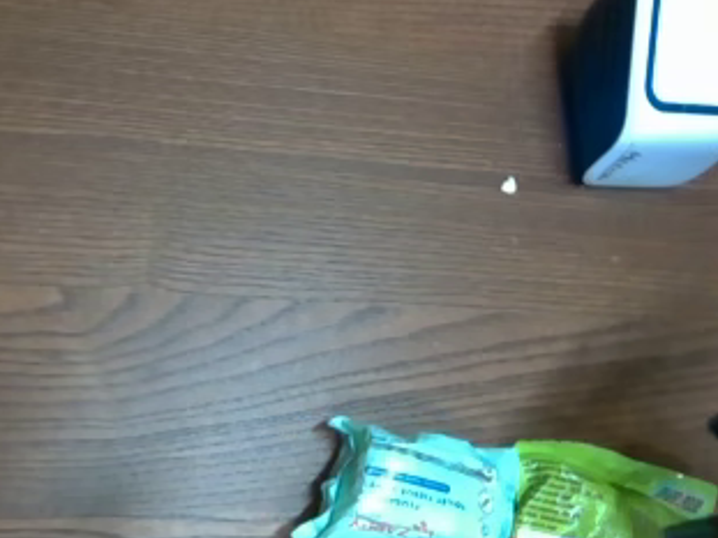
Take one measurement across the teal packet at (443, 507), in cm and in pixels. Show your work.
Actual size: about 10.4 cm
Endpoints: (325, 480), (512, 523)
Size in the image = sqrt((512 - 325)^2 + (523 - 480)^2) = 192 px
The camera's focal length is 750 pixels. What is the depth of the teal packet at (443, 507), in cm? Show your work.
Depth = focal length * actual size / size in the image = 750 * 10.4 / 192 = 40.6 cm
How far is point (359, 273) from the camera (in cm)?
45.0
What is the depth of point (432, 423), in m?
0.447
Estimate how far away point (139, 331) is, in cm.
41.5
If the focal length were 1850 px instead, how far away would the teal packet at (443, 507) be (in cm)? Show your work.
Depth = focal length * actual size / size in the image = 1850 * 10.4 / 192 = 100.2 cm
